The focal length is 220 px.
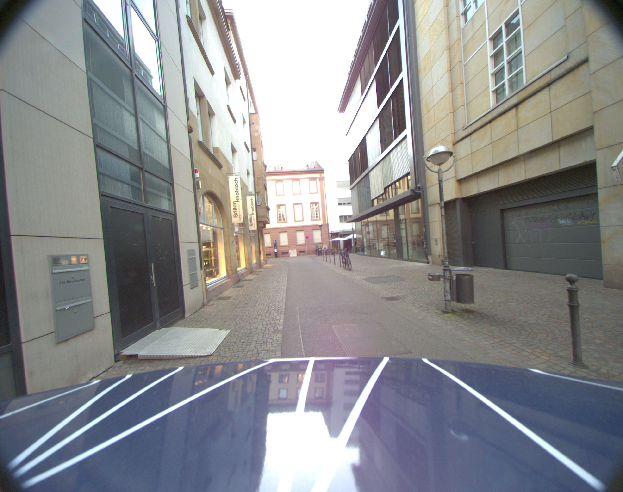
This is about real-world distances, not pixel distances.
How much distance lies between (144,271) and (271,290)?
5213 mm

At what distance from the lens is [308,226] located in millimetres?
35480

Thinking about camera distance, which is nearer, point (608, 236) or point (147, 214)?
point (147, 214)

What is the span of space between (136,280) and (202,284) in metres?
2.84

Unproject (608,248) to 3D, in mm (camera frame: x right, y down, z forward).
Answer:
(6798, -11, 5019)

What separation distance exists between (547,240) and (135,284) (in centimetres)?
1093

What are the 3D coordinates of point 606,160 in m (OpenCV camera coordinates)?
(6.62, -1.98, 4.93)

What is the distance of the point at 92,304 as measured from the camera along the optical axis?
2.83 metres

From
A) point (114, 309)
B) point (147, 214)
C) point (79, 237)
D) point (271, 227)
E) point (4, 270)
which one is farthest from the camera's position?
point (271, 227)

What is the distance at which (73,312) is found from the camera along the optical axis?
255cm

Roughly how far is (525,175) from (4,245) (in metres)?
10.9

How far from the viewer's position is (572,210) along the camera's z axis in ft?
20.3

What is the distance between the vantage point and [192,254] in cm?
573

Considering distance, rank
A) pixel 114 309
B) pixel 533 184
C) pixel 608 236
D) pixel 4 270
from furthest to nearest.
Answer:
pixel 533 184 → pixel 608 236 → pixel 114 309 → pixel 4 270

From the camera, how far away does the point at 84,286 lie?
2.74m

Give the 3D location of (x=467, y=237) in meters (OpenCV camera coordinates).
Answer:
(6.79, -0.48, 9.57)

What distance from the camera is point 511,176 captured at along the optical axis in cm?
729

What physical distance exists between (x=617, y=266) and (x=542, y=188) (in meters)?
2.93

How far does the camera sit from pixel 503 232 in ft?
27.0

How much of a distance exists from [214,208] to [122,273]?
5.73 m

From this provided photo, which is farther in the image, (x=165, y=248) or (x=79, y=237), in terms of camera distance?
(x=165, y=248)

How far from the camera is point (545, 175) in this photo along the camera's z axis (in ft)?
20.8

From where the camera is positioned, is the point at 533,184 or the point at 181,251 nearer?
the point at 181,251
